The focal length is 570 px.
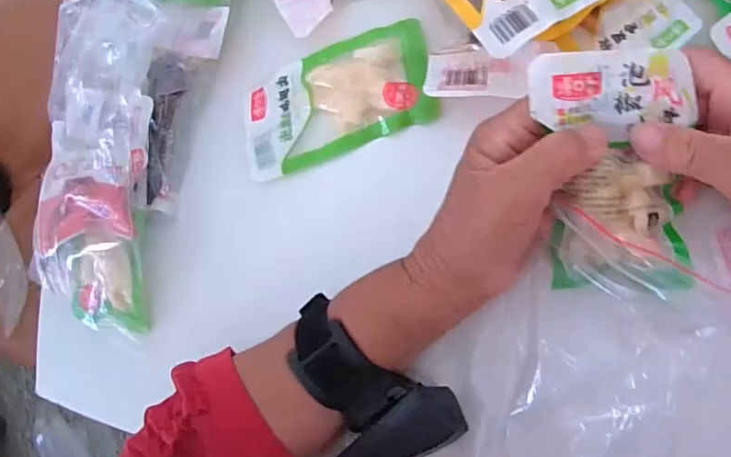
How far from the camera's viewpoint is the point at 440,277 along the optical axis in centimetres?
26.1

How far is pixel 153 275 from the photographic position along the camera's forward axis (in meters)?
0.40

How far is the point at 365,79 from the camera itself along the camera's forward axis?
36.0 cm

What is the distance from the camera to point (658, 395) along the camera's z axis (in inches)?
8.39

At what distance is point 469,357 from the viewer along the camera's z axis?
303 millimetres

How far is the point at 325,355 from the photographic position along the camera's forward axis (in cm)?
27.7

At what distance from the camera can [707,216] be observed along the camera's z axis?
10.50 inches

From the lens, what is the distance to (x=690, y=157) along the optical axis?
211 mm

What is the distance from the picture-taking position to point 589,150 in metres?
0.23

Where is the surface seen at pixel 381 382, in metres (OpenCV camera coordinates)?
(0.005, 0.076, 0.278)

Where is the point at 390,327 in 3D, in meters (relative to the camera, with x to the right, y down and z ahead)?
(0.011, 0.047, 0.268)
